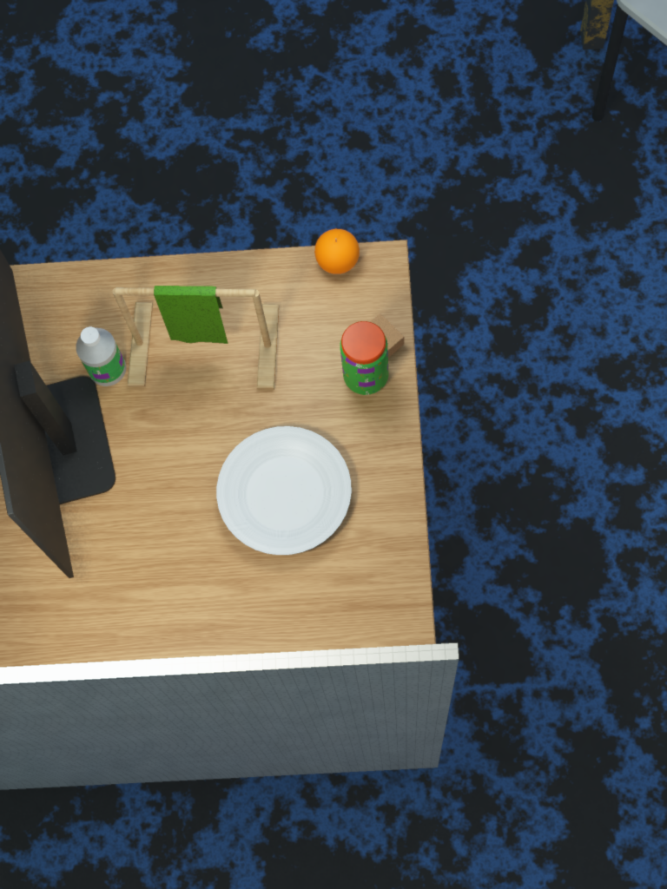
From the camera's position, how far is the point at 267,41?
11.212 feet

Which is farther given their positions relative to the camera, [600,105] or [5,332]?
[600,105]

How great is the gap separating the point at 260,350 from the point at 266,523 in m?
0.313

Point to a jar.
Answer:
[364,358]

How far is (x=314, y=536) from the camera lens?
7.266ft

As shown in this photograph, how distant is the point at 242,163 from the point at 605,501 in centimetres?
121.0

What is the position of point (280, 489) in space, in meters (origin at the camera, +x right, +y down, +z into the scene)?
(-0.090, 0.075, 2.259)

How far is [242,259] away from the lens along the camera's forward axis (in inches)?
95.09

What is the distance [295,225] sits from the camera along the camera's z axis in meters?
3.233

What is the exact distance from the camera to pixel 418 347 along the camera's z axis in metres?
3.107

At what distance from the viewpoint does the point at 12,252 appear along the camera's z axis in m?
3.247

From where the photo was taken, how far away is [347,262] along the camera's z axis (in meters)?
2.343

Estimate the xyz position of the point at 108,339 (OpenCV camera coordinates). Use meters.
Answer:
(-0.378, -0.176, 2.254)

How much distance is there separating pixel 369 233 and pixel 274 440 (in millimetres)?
1078

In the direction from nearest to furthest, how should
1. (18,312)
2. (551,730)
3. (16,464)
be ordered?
1. (16,464)
2. (18,312)
3. (551,730)

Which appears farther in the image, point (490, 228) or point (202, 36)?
point (202, 36)

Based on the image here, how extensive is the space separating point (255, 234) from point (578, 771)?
144.6 centimetres

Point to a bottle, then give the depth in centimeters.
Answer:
(101, 356), 224.6 centimeters

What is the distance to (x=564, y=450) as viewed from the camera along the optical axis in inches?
118.26
